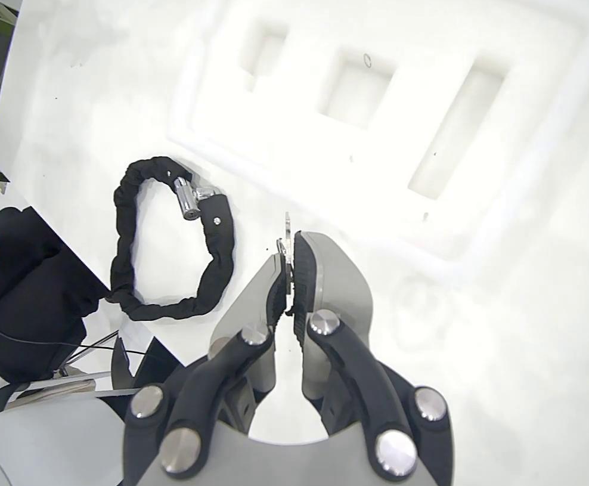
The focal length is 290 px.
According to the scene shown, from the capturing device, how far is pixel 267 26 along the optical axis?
249mm

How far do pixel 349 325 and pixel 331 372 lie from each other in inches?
0.70

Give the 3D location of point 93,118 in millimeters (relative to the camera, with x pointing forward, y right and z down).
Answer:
(389, -276, -170)

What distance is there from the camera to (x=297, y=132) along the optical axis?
24.2 cm

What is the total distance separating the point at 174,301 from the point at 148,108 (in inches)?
9.44

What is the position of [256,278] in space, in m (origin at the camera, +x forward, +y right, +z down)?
(0.109, -0.015, 0.014)

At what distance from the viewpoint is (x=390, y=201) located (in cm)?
21.7

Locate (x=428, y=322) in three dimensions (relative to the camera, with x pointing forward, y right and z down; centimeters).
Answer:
(24.7, 11.8, 7.1)

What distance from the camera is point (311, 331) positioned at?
3.37 inches

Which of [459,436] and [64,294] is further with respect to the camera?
[64,294]

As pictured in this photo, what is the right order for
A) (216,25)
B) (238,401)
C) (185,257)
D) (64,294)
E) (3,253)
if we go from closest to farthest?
(238,401)
(216,25)
(185,257)
(64,294)
(3,253)

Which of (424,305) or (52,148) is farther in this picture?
(52,148)

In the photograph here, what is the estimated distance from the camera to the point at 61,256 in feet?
2.055

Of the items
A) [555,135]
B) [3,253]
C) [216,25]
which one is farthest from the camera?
[3,253]

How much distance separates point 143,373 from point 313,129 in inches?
31.42

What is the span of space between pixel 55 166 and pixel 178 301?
0.306 meters

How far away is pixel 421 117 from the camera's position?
0.204 meters

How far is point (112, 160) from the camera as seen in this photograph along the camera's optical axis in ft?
1.259

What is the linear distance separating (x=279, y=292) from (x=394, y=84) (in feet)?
0.614

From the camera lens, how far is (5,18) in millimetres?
602

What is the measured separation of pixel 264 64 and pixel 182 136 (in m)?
0.103

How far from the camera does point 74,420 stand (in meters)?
0.391

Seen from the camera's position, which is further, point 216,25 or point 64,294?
point 64,294
